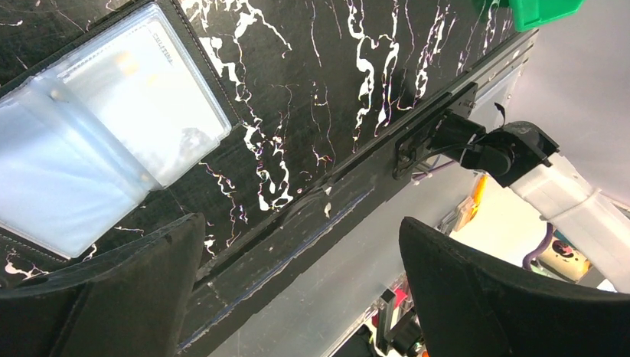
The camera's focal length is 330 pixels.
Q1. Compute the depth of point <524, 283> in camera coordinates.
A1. 74 millimeters.

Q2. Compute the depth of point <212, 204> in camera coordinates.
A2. 282 millimeters.

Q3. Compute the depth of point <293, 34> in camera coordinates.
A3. 251 millimeters.

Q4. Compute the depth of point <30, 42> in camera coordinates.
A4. 150 millimeters.

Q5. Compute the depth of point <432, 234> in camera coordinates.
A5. 116 millimeters.

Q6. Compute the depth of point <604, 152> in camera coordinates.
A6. 644 millimeters.

